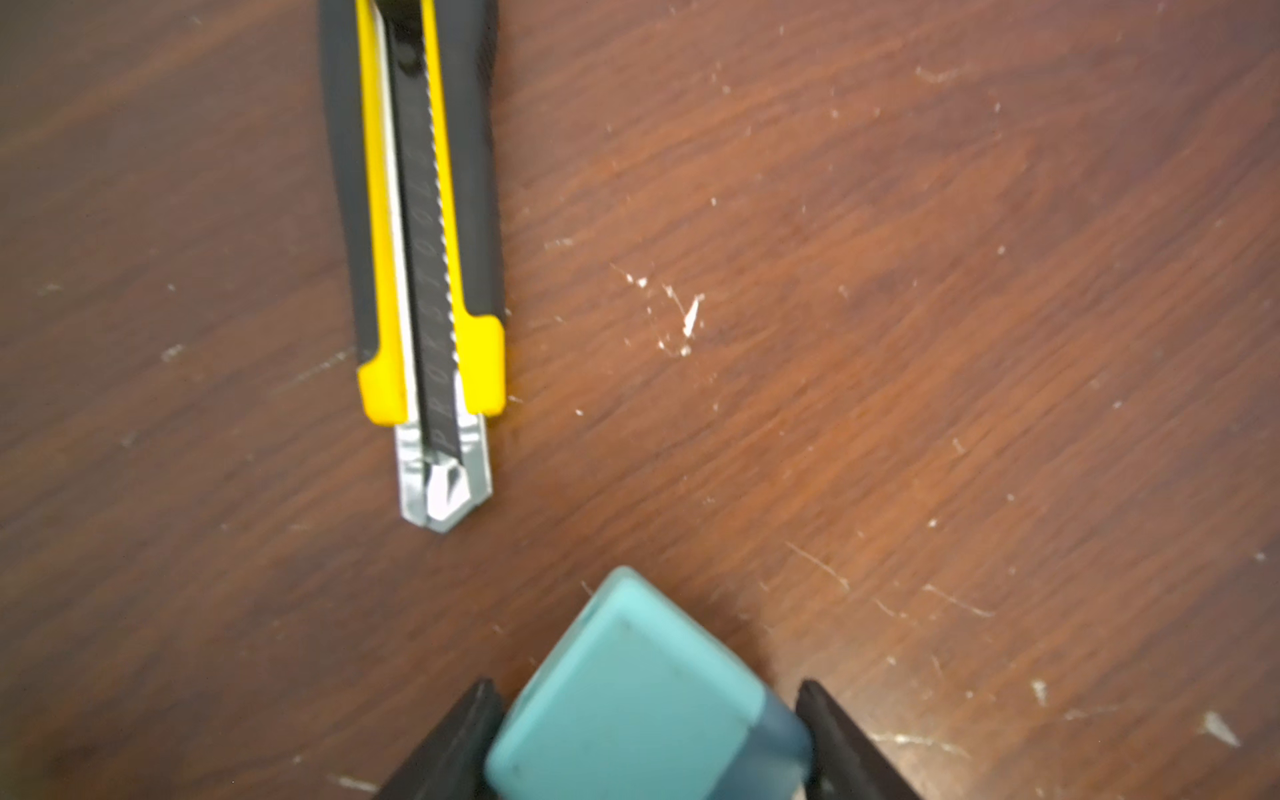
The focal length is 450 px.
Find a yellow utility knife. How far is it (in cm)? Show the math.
Position in the image: (407, 54)
Endpoints: (349, 267), (501, 263)
Size in the image = sqrt((501 - 349)**2 + (267 - 263)**2) = 152 px
Physical size ~ 3.1 cm
Distance = focal length * physical size / size in the image = 450 * 3.1 / 152 = 9.2 cm
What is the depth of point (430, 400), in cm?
9.5
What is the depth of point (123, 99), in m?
0.11
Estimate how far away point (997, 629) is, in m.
0.10
